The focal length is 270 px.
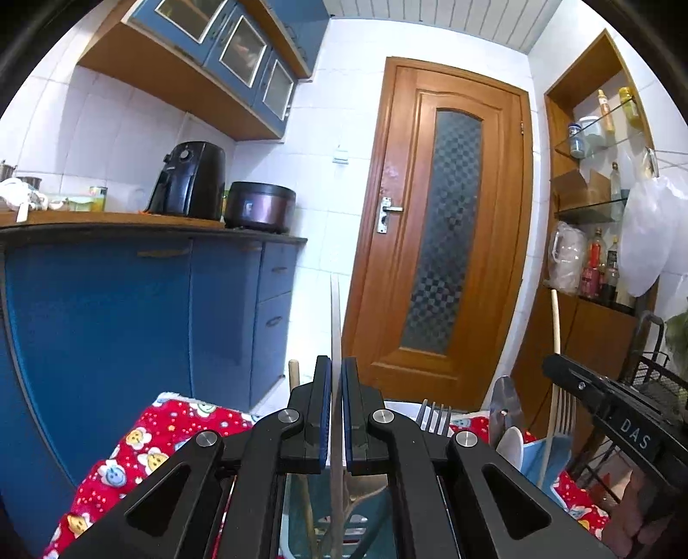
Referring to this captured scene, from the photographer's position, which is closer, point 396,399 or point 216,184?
point 216,184

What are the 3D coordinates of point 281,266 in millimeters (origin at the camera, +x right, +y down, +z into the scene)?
(-251, -125, 1149)

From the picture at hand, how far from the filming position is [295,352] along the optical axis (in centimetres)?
143.4

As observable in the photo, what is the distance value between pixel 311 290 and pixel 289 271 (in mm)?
167

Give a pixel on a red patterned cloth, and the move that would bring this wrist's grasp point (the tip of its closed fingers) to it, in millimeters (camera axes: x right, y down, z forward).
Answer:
(142, 447), offset (-222, 137, 70)

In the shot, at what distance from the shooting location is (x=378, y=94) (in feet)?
3.672

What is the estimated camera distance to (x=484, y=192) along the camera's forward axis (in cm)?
111.1

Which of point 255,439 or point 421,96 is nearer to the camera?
point 255,439

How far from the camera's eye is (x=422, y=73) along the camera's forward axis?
1039 millimetres

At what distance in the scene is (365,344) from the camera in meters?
1.346

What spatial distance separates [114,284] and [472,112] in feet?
5.319

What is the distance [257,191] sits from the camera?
1002 mm

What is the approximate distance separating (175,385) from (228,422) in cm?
40.8

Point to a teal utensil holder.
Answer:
(296, 507)

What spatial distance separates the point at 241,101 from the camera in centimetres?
80.8

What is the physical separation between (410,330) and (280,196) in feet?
2.904

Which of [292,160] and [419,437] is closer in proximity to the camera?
[419,437]

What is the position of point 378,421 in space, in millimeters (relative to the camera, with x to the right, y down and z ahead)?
(13, 41, 78)

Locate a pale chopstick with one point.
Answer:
[335,318]

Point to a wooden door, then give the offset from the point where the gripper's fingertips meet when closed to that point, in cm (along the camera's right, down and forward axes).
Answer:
[443, 232], offset (50.5, -33.7, 106.4)

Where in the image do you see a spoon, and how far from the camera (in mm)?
(503, 402), 116 mm

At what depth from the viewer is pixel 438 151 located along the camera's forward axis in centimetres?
112.4
